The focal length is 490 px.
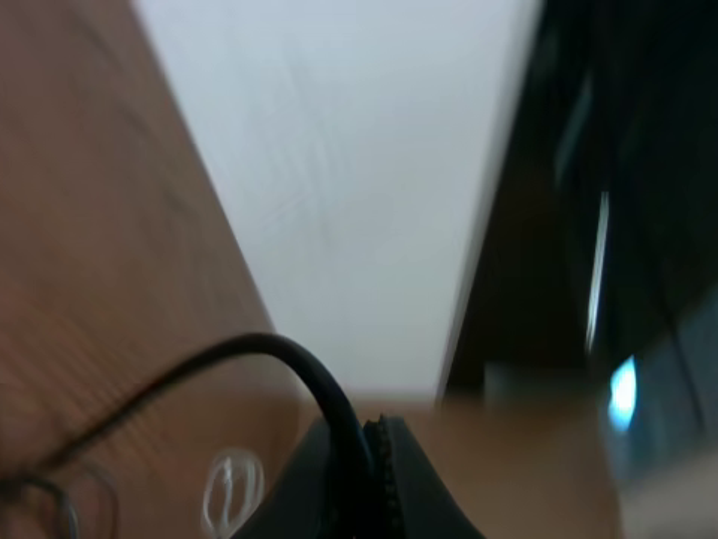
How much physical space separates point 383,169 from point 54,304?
38.7cm

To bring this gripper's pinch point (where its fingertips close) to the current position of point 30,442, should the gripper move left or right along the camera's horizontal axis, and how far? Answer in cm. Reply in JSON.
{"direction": "left", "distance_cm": 23.1}

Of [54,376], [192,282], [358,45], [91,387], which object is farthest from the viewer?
[192,282]

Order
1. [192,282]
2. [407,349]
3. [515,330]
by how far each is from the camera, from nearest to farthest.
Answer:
[192,282] < [407,349] < [515,330]

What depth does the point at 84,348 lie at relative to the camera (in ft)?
1.301

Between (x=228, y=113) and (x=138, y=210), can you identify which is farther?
(x=228, y=113)

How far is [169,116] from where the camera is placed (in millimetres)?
526

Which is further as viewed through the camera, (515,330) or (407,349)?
(515,330)

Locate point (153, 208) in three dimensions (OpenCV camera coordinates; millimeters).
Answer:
(-211, -62, 498)

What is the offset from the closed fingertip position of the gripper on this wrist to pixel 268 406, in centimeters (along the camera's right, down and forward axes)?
(-18.7, 25.1, 91.4)

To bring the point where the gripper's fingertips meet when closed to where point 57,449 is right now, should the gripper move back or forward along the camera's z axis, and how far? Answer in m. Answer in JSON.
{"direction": "forward", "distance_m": 0.274}

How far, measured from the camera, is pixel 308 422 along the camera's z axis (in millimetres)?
1334

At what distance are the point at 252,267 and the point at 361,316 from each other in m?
0.239

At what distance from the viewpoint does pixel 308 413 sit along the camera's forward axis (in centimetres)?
134.6

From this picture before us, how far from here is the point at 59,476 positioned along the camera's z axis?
1.214ft

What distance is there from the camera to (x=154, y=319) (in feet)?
1.680

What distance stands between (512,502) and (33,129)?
122.6 centimetres

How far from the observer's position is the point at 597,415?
1319mm

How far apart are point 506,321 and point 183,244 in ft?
4.451

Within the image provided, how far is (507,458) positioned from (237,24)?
1170 mm

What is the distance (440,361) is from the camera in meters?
1.099

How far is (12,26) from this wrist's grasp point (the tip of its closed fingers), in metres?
0.361

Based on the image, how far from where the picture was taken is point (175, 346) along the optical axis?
1.849 ft

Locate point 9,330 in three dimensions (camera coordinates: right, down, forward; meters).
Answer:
(-0.230, 0.040, 0.317)

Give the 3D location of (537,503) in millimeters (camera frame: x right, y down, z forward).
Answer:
(435, 570, 1172)

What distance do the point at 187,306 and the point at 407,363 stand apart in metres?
0.633
